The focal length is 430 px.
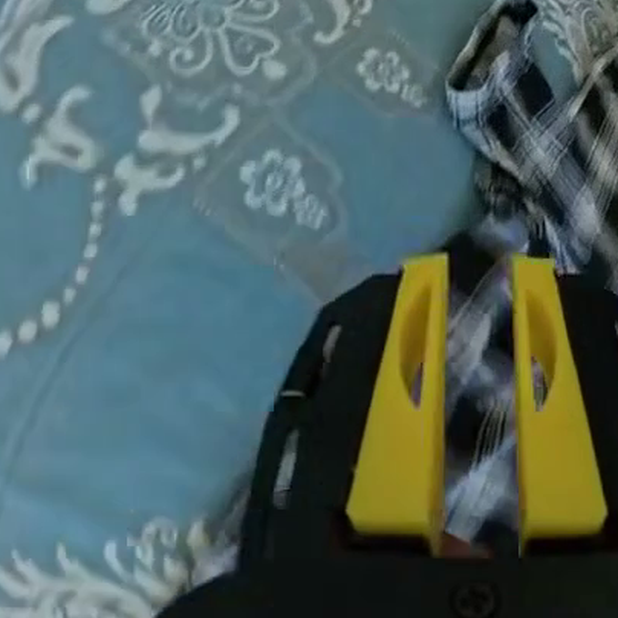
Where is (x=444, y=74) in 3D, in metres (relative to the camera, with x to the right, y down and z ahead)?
(0.079, -0.154, 0.247)

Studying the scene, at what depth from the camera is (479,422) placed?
0.232m

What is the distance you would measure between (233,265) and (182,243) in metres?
0.026

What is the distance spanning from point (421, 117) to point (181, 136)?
0.458ft

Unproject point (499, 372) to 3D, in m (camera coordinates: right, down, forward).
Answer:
(0.111, 0.040, 0.239)

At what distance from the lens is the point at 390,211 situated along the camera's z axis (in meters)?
0.233

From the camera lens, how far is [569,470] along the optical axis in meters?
0.060

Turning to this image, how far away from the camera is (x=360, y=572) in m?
0.054

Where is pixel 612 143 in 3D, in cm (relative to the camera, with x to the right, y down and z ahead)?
(25.2, -14.6, 28.8)

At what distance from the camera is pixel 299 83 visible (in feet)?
0.726

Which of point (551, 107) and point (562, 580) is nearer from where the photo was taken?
point (562, 580)

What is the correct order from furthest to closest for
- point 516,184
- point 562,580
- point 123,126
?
point 516,184 → point 123,126 → point 562,580

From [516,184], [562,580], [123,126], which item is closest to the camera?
[562,580]

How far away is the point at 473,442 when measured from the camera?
230mm

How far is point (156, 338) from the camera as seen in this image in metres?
0.200

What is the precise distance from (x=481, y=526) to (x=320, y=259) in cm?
18.4

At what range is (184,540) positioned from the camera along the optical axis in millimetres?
197

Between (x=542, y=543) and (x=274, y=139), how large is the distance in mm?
211

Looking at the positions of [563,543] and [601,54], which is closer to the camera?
[563,543]

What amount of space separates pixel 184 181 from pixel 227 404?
0.105m

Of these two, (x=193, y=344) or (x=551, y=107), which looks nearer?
(x=193, y=344)

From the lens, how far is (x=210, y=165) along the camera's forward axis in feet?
0.684

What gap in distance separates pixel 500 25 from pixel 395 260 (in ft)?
0.611
